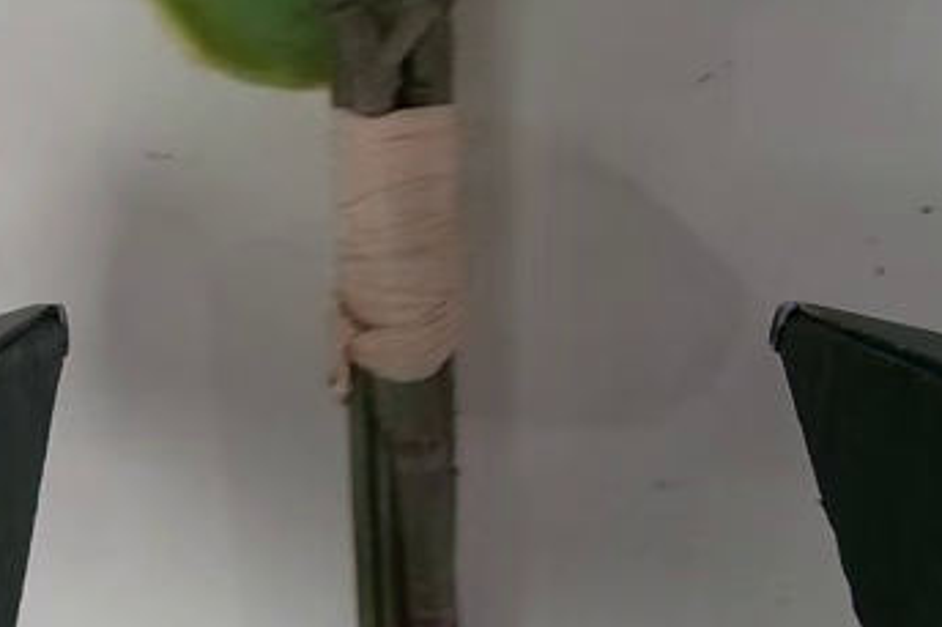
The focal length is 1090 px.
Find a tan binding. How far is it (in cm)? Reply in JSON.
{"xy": [398, 234], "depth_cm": 10.6}
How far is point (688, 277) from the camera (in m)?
0.122
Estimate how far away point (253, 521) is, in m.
0.125
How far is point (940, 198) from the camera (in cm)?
12.2
